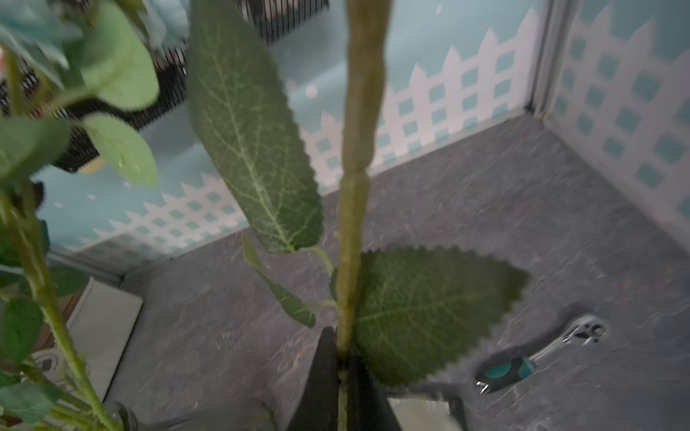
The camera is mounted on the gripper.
Tell me how far into the scene the surface at x=514, y=39 sits, measured from the camera. (Unit: m) Leave out the unit.
Answer:
0.416
Is distance camera to the surface at x=606, y=365 smaller than 0.62 meters?
Answer:
yes
From the camera, how far is the surface at x=537, y=193 in m? Leave out the unit.
Answer:
0.387
please estimate depth for the surface at x=226, y=324
(Unit: m) Leave out the unit.
Answer:
0.489
Who's closer to the camera, the surface at x=552, y=66 or the surface at x=552, y=325?
Answer:
surface at x=552, y=325
Measure the surface at x=590, y=130 to the surface at x=552, y=325, straight line. (Unit: m) Leave out the unit.
Answer:
0.331
